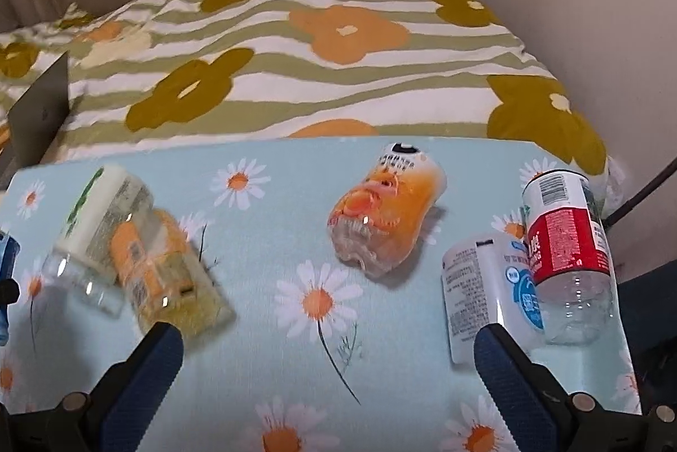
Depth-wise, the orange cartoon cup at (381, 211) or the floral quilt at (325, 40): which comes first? orange cartoon cup
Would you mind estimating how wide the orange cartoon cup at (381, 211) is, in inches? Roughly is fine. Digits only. 2
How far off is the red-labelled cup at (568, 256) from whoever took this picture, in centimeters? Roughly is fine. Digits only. 19
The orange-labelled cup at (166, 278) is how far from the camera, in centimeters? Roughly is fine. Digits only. 20
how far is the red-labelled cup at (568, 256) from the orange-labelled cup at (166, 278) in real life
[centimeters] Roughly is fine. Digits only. 26
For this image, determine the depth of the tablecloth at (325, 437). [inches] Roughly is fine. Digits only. 8
